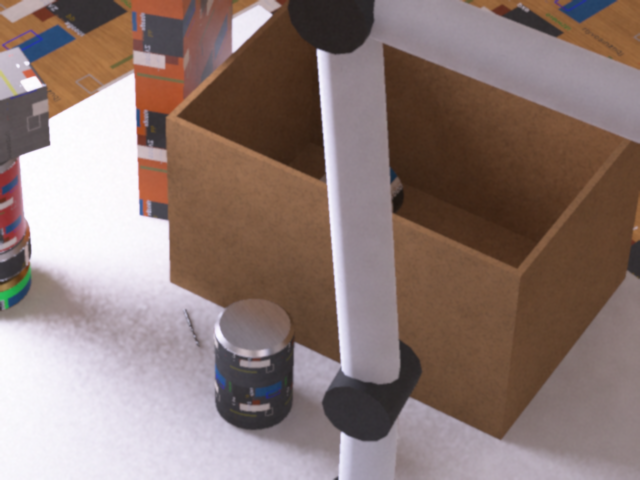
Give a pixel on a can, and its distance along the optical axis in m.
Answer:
(254, 364), 2.211 m

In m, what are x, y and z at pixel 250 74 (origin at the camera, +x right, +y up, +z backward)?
(-0.068, 0.163, -2.372)

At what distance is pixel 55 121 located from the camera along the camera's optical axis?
2587mm

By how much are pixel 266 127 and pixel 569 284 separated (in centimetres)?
37.7

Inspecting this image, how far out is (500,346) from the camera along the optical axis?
219.7cm

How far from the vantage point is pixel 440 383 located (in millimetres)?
2277

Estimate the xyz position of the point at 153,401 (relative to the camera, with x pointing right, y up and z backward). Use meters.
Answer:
(-0.159, -0.154, -2.303)

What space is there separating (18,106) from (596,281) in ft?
1.917

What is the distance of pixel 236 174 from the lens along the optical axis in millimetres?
2257

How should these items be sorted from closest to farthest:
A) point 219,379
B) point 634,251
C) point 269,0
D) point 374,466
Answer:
point 374,466 < point 219,379 < point 634,251 < point 269,0

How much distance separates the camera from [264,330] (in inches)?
87.48

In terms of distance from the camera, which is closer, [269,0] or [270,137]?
[270,137]

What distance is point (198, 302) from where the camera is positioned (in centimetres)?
239.9

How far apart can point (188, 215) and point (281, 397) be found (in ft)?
0.685

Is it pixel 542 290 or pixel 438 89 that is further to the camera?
pixel 438 89

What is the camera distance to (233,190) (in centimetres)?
227.4

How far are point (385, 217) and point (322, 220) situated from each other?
12.38 inches

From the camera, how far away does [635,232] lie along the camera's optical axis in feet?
11.837
